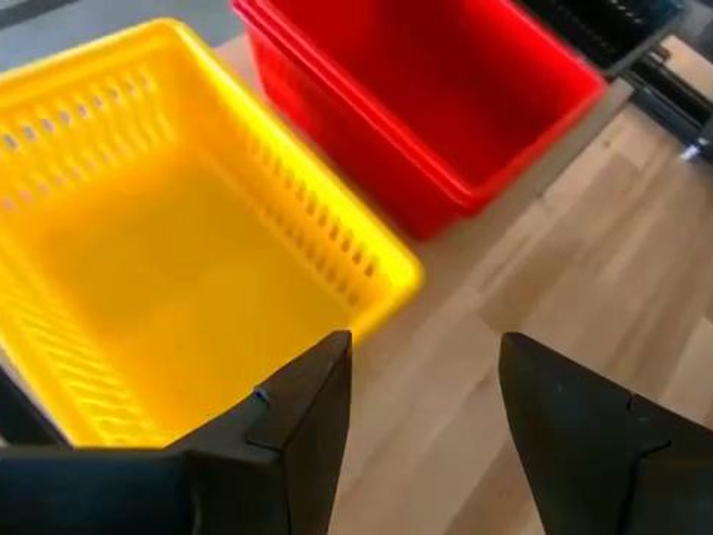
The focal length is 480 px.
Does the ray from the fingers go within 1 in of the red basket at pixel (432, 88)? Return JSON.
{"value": false}

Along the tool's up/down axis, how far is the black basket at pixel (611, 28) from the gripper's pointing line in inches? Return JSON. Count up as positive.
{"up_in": 4.0}

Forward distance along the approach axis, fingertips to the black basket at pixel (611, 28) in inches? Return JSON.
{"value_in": 10.8}

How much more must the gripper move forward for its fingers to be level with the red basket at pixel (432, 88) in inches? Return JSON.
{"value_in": 8.7}

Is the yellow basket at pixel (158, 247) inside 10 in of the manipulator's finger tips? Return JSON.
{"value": true}

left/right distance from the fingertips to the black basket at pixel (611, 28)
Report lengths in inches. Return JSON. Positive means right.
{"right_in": 5.6}

